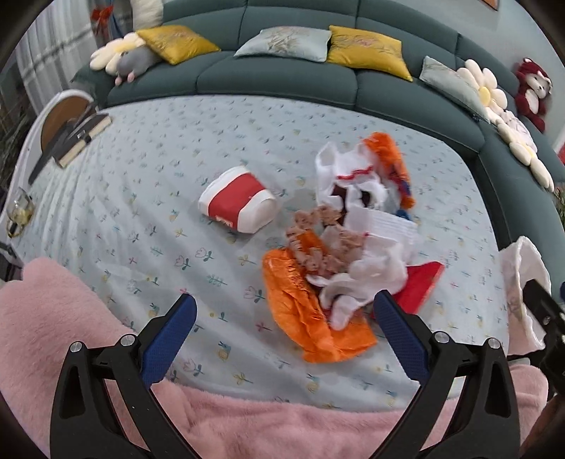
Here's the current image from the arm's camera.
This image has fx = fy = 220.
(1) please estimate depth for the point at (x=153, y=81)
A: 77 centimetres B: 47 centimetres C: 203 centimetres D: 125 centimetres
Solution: A
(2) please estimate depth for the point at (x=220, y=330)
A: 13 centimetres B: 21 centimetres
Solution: B
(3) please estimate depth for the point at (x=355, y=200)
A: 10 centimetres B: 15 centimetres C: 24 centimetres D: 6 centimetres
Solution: C
